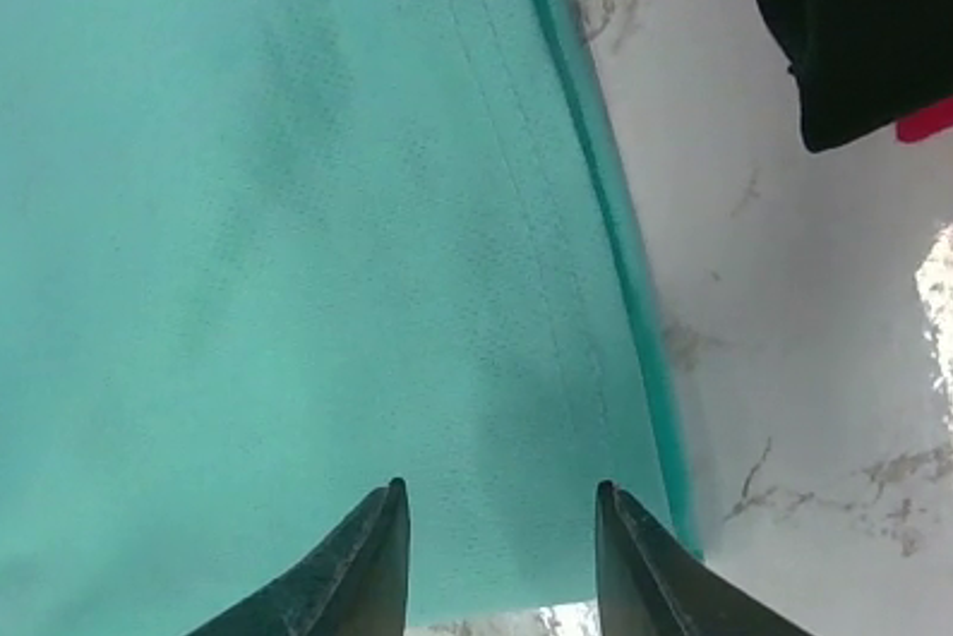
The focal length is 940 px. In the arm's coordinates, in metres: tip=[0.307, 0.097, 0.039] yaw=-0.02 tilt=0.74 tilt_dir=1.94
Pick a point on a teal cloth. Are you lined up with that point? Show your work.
Teal cloth: at (188, 198)
Going straight down, the gripper lands at: (548, 464)
Error right in the image: about -0.074 m
Error up in the image: about 0.050 m
Image right, in the arm's axes = (cos(yaw), sin(yaw)) = (cos(-0.02), sin(-0.02)) = (1.000, -0.020)
Image up, in the arm's axes = (-sin(yaw), cos(yaw)) = (0.020, 1.000)
Move = error right * image right + error up * image up = -0.074 * (1.000, -0.020) + 0.050 * (0.020, 1.000) = (-0.073, 0.051) m
New position = tip + move = (0.307, 0.097) + (-0.073, 0.051) = (0.234, 0.148) m
Distance to move = sqrt((-0.073)^2 + 0.051^2) = 0.089 m
Lined up (within 0.02 m)? 0.089 >= 0.02, so no
